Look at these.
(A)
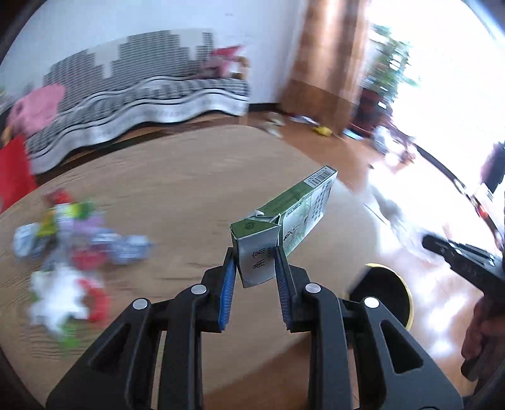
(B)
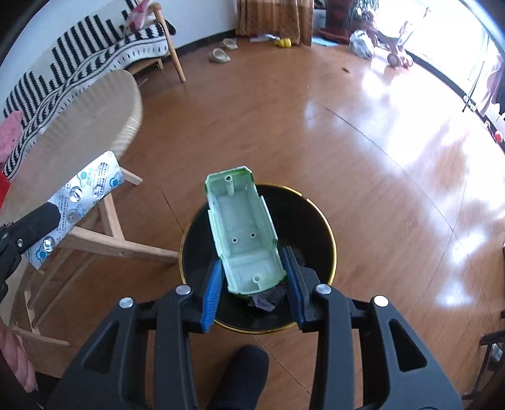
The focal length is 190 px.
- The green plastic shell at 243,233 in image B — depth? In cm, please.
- about 11.1 centimeters
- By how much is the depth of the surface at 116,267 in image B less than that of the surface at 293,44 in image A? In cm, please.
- 104.4 centimeters
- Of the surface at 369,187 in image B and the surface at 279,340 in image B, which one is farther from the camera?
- the surface at 369,187 in image B
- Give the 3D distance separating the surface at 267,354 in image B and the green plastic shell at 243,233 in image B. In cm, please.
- about 48.0 centimeters
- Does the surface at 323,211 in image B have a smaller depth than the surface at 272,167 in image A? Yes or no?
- no
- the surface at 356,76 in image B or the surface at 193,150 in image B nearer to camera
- the surface at 193,150 in image B
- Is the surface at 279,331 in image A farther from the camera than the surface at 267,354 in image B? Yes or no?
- no
